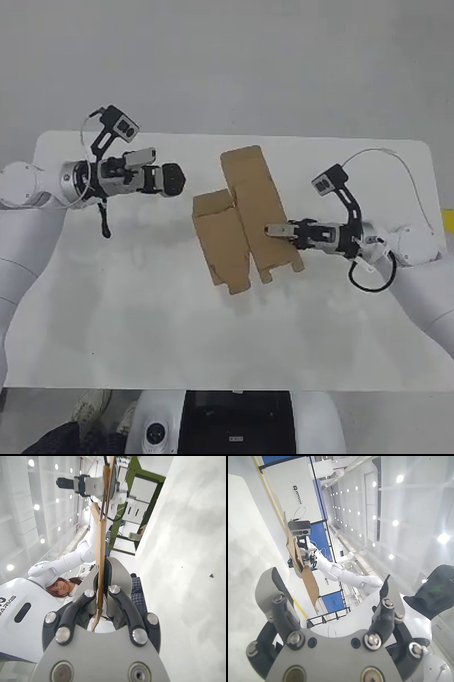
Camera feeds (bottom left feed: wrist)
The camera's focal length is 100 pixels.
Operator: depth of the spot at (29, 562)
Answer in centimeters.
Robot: About 421.0cm.
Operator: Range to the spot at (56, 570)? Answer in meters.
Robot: Estimated at 0.534m.
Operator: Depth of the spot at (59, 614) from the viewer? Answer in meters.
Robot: Maybe 0.068m.
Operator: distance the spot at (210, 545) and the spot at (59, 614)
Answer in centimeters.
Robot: It comes to 29.1cm.
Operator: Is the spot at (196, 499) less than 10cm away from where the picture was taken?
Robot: No
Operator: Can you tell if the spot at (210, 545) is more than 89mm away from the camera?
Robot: Yes
